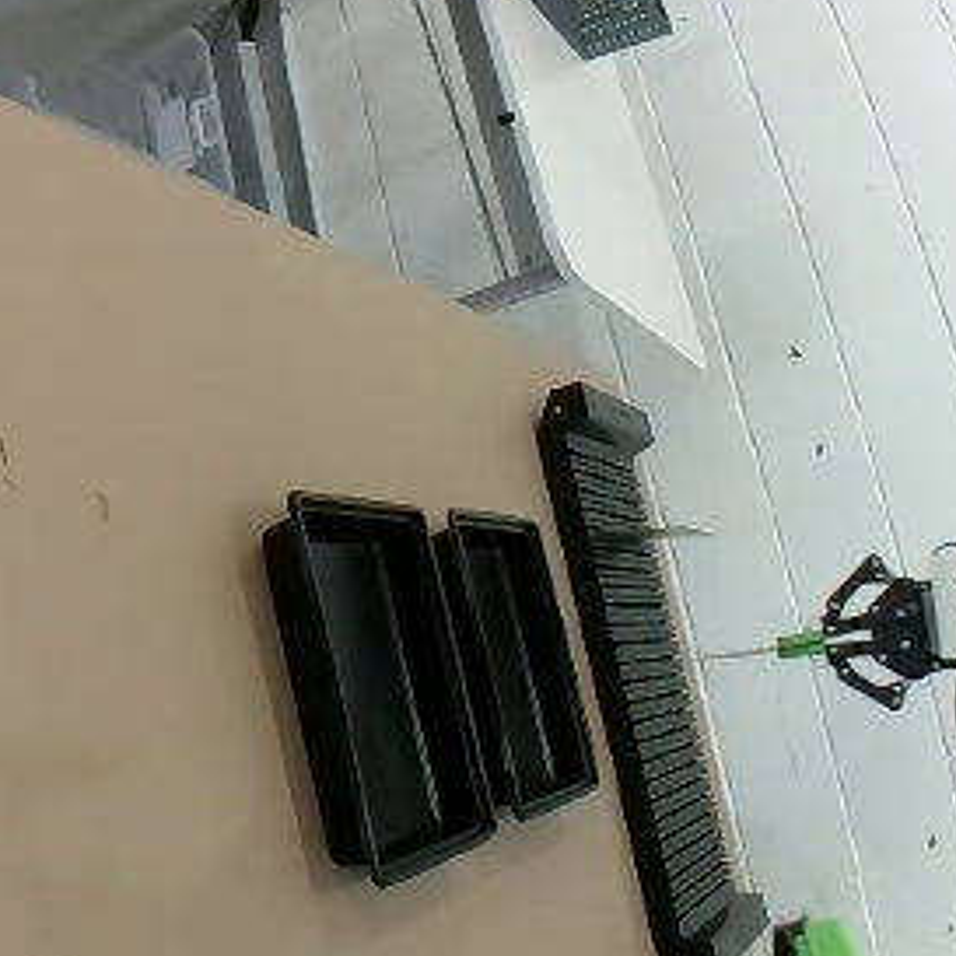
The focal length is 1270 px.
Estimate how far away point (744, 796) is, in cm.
209.6
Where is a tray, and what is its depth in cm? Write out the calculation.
Position in the image: (397, 695)
Endpoints: (337, 499), (419, 869)
Span in the image = √((419 - 337)² + (869 - 499)²) = 379 px
Real span ≈ 18.8 cm
Depth = focal length × real span / span in the image = 1270 × 18.8 / 379 = 63.0 cm
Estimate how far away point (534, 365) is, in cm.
102.9
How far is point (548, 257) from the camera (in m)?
1.282
